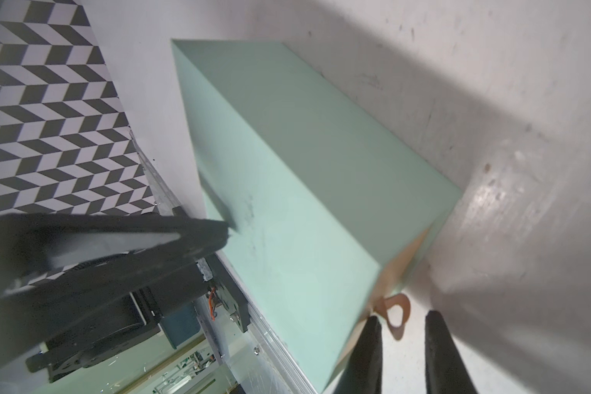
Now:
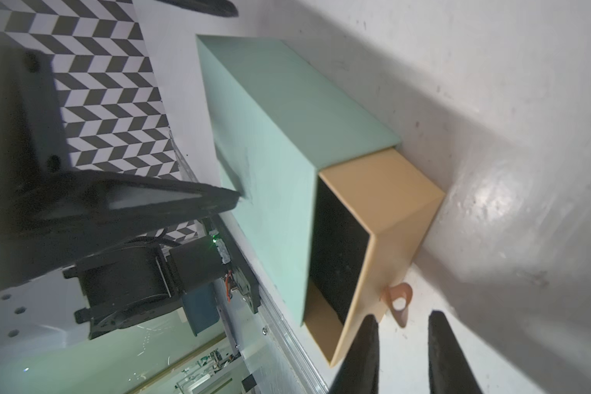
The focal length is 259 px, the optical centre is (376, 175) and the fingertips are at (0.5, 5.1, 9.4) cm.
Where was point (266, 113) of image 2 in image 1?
[274, 152]
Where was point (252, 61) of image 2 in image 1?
[248, 76]
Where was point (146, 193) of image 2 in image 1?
[105, 241]
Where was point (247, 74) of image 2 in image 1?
[243, 95]
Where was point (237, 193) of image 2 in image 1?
[225, 224]
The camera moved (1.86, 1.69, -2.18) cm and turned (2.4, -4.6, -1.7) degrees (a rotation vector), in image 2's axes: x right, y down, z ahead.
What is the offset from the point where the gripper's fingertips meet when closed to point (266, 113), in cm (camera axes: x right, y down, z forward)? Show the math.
Same point in image 1: (274, 152)
Lens distortion: small
Without the rotation = (274, 152) rotated by (-2.4, 4.6, 1.7) degrees = (298, 161)
Parallax in y = 161 - 113 = 48 px
Pixels from centre = 161 - 175 = -14 px
Depth = (focal length × move down - pixels from centre × move ahead) / parallax = (259 × 1.69 - (-14) × (-2.18)) / 48 = (437.71 - 30.52) / 48 = 407.19 / 48 = 8.5 cm
Right of the camera = (x - centre x) × depth / focal length = (266 - 376) × 8.5 / 259 = -3.6 cm
Down from the camera = (y - centre y) × depth / focal length = (113 - 175) × 8.5 / 259 = -2.0 cm
Offset = (right, down, depth) - fingertips = (-3.6, -2.0, 8.5) - (0.5, 5.1, 9.4) = (-4.1, -7.1, -0.9) cm
If I closed now, would that point be between the fingertips? no
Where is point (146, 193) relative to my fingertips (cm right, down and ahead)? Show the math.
Same point in image 1: (105, 241)
Lens distortion: small
Without the rotation = (105, 241) rotated by (-2.4, 4.6, 1.7) degrees = (141, 240)
Parallax in y = 240 - 193 = 47 px
Pixels from centre = 240 - 175 = 65 px
Depth = (focal length × move down - pixels from centre × move ahead) / parallax = (259 × 1.69 - 65 × (-2.18)) / 47 = (437.71 - (-141.7)) / 47 = 579.41 / 47 = 12.3 cm
Right of the camera = (x - centre x) × depth / focal length = (146 - 376) × 12.3 / 259 = -10.9 cm
Down from the camera = (y - centre y) × depth / focal length = (193 - 175) × 12.3 / 259 = 0.9 cm
Offset = (right, down, depth) - fingertips = (-10.9, 0.9, 12.3) - (0.5, 5.1, 9.4) = (-11.4, -4.2, 2.9) cm
If I closed now, would that point be between the fingertips? no
